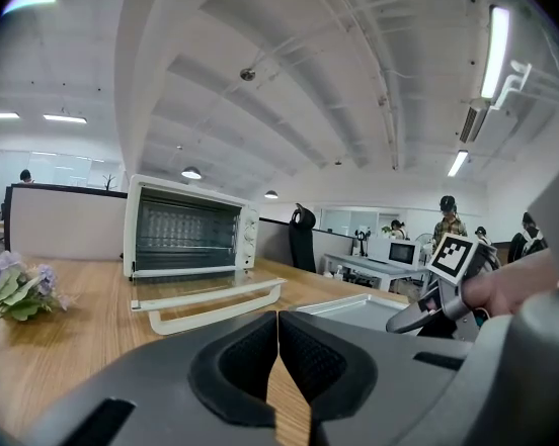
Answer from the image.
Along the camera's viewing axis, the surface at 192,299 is 0.2m out.
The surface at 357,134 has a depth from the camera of 3.4m.
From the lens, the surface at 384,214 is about 4.6m away.
